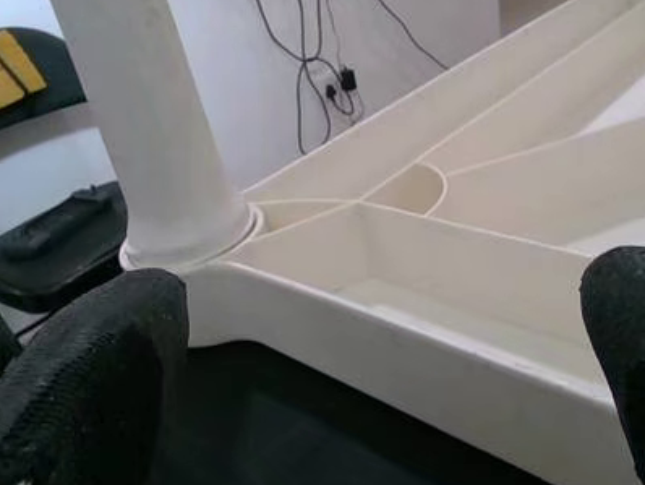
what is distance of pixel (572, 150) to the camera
27 cm.
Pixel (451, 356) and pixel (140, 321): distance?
11 cm.
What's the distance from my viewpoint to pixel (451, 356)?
18 cm.
